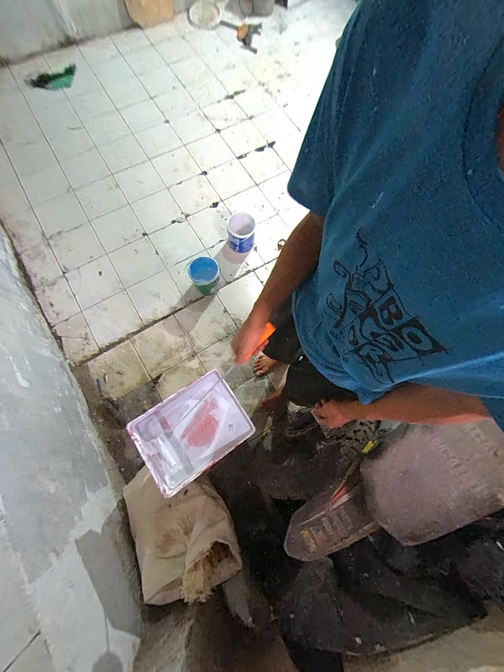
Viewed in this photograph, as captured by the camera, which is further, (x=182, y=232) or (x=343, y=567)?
(x=182, y=232)

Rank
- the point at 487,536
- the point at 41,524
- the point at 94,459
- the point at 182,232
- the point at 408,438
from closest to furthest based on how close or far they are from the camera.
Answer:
1. the point at 408,438
2. the point at 487,536
3. the point at 41,524
4. the point at 94,459
5. the point at 182,232

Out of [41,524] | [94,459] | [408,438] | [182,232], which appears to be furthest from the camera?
[182,232]

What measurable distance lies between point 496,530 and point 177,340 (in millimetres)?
1478

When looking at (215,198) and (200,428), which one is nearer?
(200,428)

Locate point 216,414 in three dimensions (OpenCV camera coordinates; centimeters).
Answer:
(-13.0, 28.8, 87.2)

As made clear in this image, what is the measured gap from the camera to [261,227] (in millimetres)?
1719

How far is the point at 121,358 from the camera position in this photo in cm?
145.0

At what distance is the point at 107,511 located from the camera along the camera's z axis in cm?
104.9

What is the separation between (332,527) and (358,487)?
4.56 inches

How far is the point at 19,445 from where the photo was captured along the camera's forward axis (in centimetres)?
86.6

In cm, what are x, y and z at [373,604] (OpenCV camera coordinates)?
(37.9, 83.5, 73.0)

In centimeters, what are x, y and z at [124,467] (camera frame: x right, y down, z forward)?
(-67.4, 69.8, 124.8)

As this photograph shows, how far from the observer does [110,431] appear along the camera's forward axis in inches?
52.12

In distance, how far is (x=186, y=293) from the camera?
1584 millimetres

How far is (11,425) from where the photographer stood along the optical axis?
0.88 m

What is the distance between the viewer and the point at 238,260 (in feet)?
5.33

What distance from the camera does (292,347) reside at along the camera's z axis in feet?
3.03

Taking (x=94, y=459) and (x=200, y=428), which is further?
(x=94, y=459)

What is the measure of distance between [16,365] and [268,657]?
146.0 cm

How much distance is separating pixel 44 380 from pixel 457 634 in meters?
1.75

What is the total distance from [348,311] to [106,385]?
1.48m

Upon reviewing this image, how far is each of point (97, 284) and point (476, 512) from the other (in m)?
2.04
